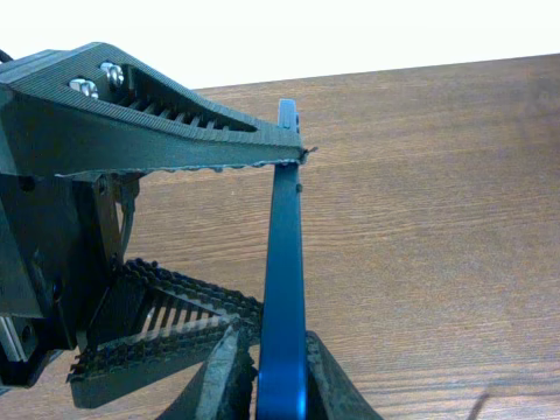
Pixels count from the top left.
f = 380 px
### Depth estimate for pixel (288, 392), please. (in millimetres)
66

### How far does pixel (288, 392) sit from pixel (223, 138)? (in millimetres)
69

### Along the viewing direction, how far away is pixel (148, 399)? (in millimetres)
353

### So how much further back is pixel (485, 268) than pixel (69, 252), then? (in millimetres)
274

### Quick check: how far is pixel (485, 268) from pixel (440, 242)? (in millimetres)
53

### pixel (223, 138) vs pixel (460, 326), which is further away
pixel (460, 326)

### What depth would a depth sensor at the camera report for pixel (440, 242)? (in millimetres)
420

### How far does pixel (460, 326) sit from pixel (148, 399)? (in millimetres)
312

